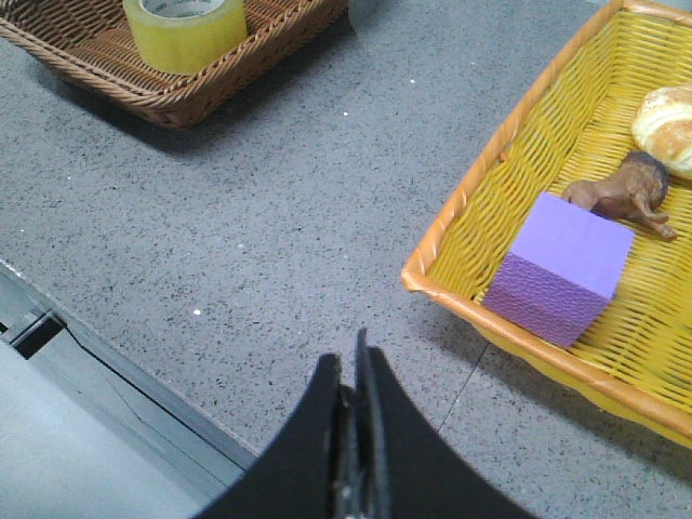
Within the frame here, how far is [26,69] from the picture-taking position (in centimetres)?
53.8

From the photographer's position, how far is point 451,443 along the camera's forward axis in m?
0.31

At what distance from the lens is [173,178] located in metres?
0.45

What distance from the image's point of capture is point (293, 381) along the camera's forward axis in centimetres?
33.6

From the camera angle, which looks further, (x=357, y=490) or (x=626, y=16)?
(x=626, y=16)

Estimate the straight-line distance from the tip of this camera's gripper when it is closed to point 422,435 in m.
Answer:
0.04

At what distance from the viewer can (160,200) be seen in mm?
431

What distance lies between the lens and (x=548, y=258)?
1.001 feet

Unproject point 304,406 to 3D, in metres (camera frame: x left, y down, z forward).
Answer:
(0.006, 0.027, 0.089)

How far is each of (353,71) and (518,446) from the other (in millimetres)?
384

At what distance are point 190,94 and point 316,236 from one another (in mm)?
148

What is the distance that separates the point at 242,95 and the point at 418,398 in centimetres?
33.4

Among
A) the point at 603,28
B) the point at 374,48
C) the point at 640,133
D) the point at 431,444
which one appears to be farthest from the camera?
the point at 374,48

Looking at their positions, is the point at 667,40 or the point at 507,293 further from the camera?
the point at 667,40

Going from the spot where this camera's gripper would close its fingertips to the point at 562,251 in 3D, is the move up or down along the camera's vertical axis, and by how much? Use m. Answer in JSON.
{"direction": "up", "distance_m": 0.029}

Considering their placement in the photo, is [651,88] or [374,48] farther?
[374,48]

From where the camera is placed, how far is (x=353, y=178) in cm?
44.9

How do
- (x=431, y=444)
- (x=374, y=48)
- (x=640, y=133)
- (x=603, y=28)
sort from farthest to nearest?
1. (x=374, y=48)
2. (x=603, y=28)
3. (x=640, y=133)
4. (x=431, y=444)

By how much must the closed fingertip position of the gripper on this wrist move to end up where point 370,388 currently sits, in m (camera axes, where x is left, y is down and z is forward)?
(-0.002, -0.007, -0.023)

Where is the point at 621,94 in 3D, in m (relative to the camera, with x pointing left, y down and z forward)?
(-0.256, -0.140, 0.494)

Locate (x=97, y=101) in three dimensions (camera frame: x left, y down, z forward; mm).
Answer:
(232, -138, 509)

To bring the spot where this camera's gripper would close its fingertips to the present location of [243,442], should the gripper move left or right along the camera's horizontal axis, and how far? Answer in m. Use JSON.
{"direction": "left", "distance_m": 0.061}

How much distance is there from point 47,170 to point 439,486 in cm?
47.4

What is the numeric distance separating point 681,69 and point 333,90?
0.31m

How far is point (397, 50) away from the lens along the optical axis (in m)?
0.57

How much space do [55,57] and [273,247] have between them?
0.24 metres

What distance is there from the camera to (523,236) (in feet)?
1.03
